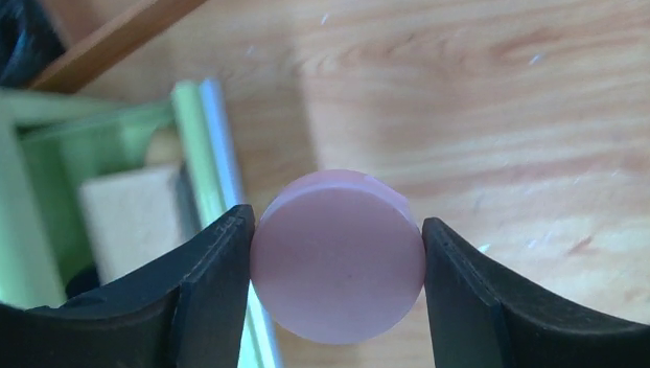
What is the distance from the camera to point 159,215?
0.251 meters

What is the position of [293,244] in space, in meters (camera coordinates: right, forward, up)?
(-0.009, 0.133, -0.017)

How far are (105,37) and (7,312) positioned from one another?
1.107 ft

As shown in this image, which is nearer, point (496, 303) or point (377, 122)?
point (496, 303)

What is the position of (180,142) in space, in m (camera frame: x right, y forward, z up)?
(-0.084, 0.264, 0.024)

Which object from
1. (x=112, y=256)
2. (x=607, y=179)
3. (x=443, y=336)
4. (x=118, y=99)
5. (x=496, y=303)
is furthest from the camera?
(x=118, y=99)

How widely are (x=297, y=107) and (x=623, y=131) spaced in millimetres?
250

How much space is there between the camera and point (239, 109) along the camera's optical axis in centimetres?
36.8

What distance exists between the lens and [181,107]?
234mm

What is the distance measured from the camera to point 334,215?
130 mm

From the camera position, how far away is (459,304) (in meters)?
0.100

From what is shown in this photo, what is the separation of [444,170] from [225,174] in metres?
0.183

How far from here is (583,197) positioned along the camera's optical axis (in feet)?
1.106

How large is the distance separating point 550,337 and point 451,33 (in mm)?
319

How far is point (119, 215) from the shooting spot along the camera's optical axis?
258 mm

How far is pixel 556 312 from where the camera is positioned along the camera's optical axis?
0.072 meters

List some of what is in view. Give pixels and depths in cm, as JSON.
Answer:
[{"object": "pink disc", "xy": [334, 273], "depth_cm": 13.5}]

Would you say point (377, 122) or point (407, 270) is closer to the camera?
point (407, 270)
